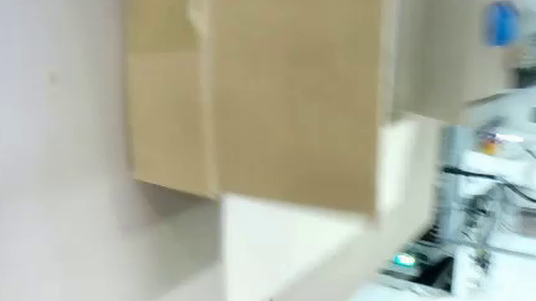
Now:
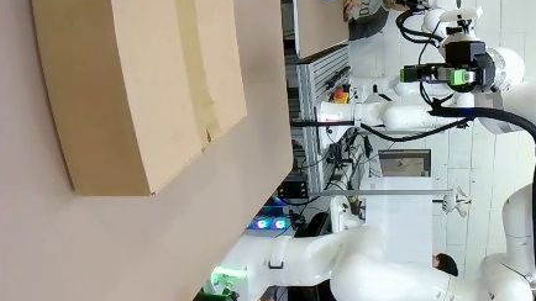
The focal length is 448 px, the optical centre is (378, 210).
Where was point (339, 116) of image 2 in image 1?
[482, 168]
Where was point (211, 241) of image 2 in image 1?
[333, 291]
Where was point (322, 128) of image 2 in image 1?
[463, 177]
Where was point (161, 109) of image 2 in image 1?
hidden
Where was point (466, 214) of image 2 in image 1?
out of view
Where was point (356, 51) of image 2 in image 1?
[511, 100]
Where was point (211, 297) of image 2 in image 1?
out of view
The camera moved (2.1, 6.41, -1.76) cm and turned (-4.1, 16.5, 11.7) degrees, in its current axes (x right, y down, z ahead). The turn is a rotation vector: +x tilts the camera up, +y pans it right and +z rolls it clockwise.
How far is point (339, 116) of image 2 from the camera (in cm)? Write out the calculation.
Same point in image 1: (482, 168)
Lens distortion: small
Without the rotation = (482, 168) rotated by (4.1, -16.5, -11.7) degrees = (339, 130)
Shift in y = 130 − 116 = 14 px
Pixels from centre = 130 − 210 = -80 px
Depth = (focal length × move down − pixels from centre × move ahead) / shift = (448 × 6.41 − (-80) × (-1.76)) / 14 = (2871.68 − 140.8) / 14 = 2730.88 / 14 = 195.1 cm
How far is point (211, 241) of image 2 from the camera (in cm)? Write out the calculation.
Same point in image 1: (333, 291)
Lens distortion: too large to triangulate
Depth ≈ 70.1 cm
